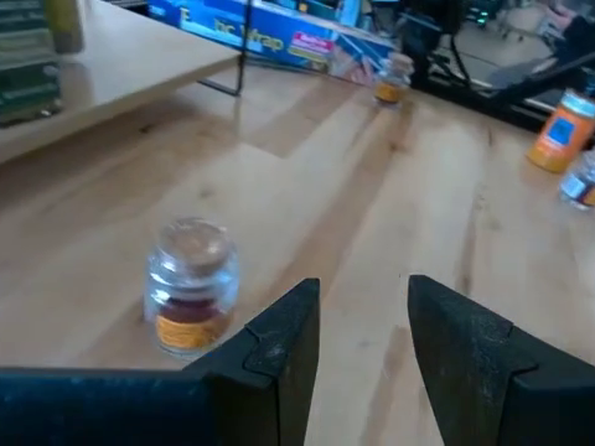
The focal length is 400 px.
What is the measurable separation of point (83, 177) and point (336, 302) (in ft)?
0.63

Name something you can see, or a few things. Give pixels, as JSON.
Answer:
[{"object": "small clear-topped jar", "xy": [189, 285]}]

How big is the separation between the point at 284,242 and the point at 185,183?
0.295 feet

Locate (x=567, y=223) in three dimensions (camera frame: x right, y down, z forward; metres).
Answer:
(0.261, 0.001, 0.370)

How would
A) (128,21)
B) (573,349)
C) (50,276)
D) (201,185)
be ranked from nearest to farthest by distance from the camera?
(50,276) < (573,349) < (201,185) < (128,21)

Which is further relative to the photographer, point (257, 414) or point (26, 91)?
point (26, 91)

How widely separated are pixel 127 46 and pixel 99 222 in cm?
19.5

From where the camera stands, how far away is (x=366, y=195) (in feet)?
1.11

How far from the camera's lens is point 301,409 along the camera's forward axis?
0.08 metres

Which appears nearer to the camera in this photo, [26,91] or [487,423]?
[487,423]

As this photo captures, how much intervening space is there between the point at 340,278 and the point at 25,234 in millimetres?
185

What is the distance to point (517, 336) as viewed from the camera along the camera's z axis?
67mm

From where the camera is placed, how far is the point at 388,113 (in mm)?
494

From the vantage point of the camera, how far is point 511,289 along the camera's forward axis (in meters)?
0.28

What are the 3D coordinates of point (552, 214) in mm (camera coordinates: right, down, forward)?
(251, -8, 377)

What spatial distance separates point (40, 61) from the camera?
23.3 cm

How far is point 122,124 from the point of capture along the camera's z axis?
1.146 feet

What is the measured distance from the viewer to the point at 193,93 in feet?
1.40
